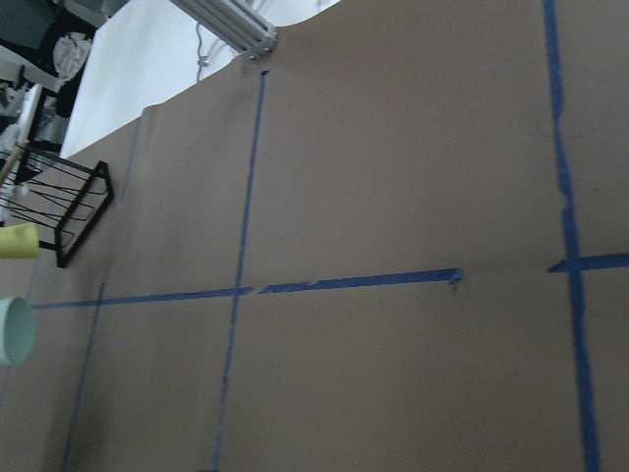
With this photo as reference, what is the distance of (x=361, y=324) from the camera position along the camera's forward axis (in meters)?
0.45

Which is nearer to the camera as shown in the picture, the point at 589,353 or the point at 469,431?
the point at 589,353

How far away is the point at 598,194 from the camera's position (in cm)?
34.7

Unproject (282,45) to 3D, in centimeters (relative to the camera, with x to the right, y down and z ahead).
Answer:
(-5.0, -28.6, 68.9)

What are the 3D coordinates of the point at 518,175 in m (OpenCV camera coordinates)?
(0.175, -0.051, 0.393)

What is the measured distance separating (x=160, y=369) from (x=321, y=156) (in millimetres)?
385

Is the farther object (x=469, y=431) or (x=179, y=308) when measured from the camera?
(x=179, y=308)

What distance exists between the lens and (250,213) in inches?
24.64

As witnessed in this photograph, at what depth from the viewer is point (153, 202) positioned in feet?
2.69

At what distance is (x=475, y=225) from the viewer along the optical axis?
0.41m

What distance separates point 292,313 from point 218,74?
0.48 metres

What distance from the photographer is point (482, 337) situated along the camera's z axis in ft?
1.23

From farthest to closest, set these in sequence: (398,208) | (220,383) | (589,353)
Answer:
1. (220,383)
2. (398,208)
3. (589,353)

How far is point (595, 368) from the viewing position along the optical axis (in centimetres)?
31.7

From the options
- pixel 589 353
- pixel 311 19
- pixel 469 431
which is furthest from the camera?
pixel 311 19

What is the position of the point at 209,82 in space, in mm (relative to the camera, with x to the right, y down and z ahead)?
(-188, -271, 808)

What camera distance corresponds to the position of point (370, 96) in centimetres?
53.7

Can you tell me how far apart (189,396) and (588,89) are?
1.844ft

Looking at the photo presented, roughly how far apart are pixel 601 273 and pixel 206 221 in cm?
52.1

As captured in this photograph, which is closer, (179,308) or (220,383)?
(220,383)

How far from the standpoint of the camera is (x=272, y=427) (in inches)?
19.36

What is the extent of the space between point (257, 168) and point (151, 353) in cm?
32.2

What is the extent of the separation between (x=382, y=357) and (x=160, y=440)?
0.37 metres
